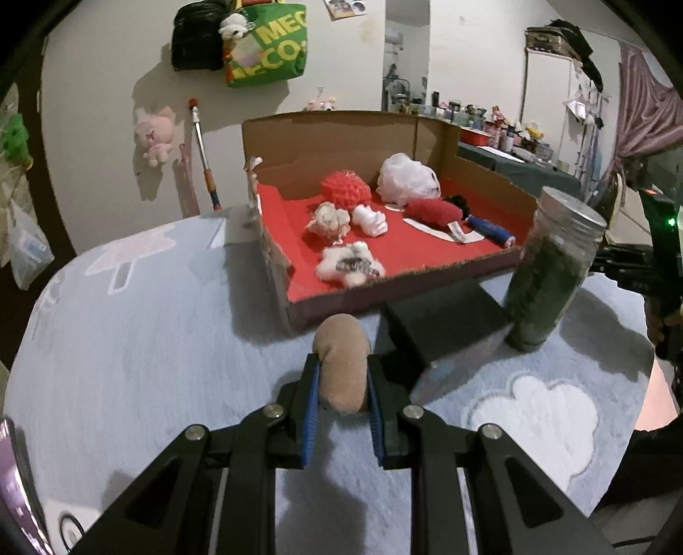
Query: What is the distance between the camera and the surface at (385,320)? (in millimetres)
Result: 129
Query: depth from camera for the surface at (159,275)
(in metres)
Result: 0.242
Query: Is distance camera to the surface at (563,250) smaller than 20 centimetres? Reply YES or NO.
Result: YES
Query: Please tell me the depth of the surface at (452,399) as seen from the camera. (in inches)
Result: 6.1
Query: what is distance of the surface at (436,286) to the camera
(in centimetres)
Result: 22.3
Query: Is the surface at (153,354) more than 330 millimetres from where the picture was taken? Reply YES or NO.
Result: NO
